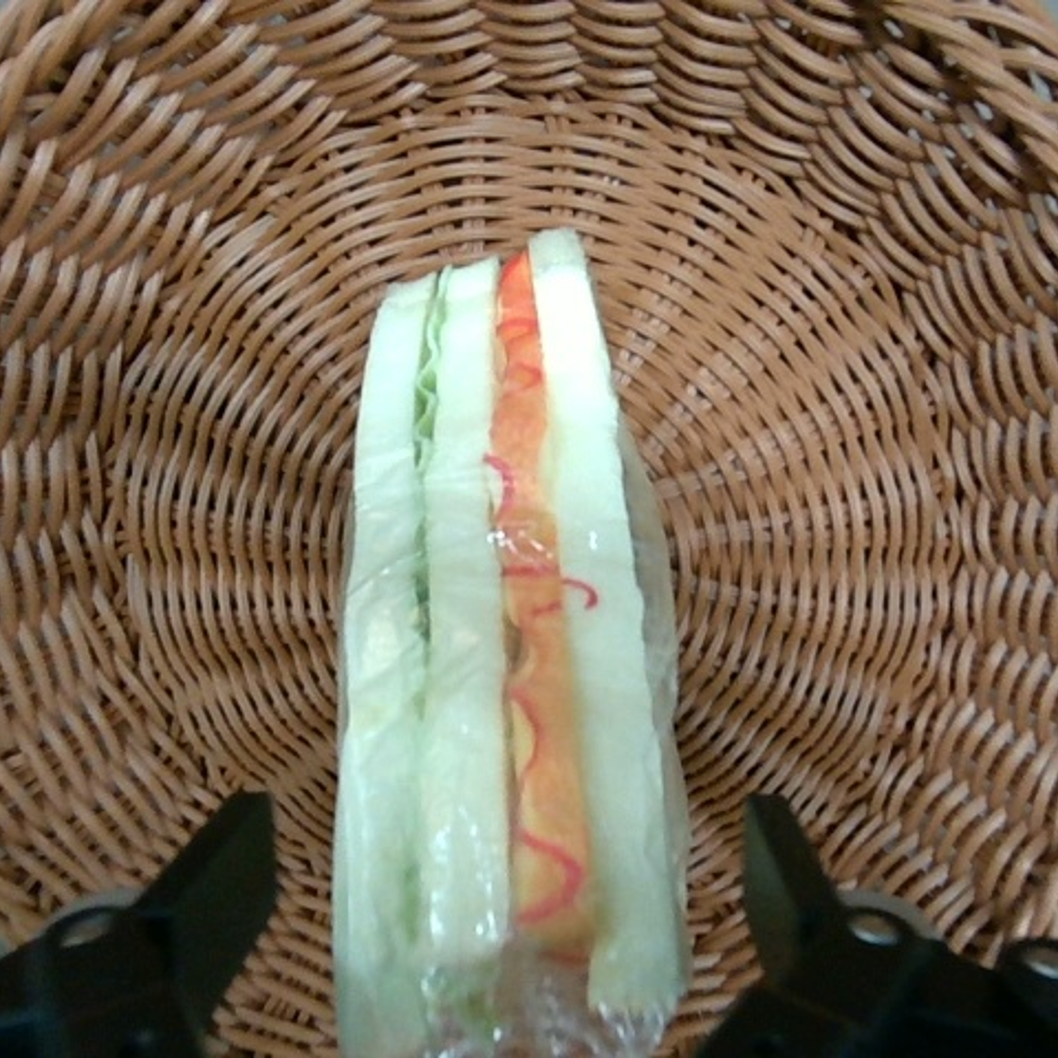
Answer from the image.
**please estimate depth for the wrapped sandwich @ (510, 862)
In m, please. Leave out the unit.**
0.116

